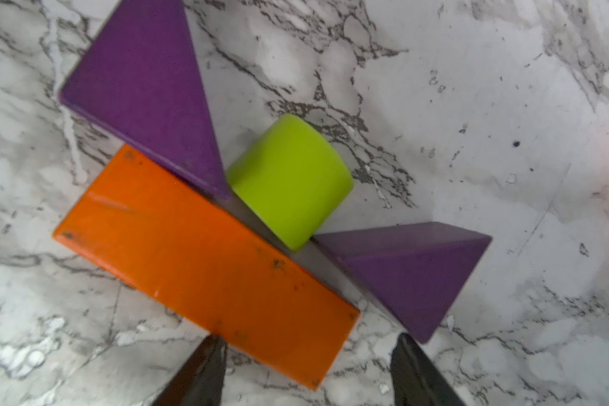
Q: Seen from the camera, does reaching the flat purple triangular block seen at (145, 70) from its left put the hand between the lime-green cylinder stub and the flat purple triangular block seen at (145, 70)?
Options: no | yes
A: no
Q: If a push sent the flat purple triangular block seen at (145, 70) sliding toward the lime-green cylinder stub, which direction would it head from the camera's viewpoint, left or right?
Options: left | right
A: right
Q: Using top-left origin pixel coordinates, which of the long orange painted rectangular bar or the flat purple triangular block seen at (145, 70) has the maximum vertical coordinate?
Options: the long orange painted rectangular bar | the flat purple triangular block
A: the long orange painted rectangular bar
Q: For a loop over y counting down from height-1 in top-left-origin pixel coordinates, which is reached first, the flat purple triangular block seen at (145, 70) or the lime-green cylinder stub?
Options: the lime-green cylinder stub | the flat purple triangular block
A: the lime-green cylinder stub
Q: To centre the long orange painted rectangular bar in a zoomed-in view, which direction should the view window pan, right or left?
Options: left | right
A: left
Q: A vertical line starts at the photo's centre and slides sideways. To cross the long orange painted rectangular bar before reaching a side edge, which way should it slide, left or right?
Options: left | right
A: left
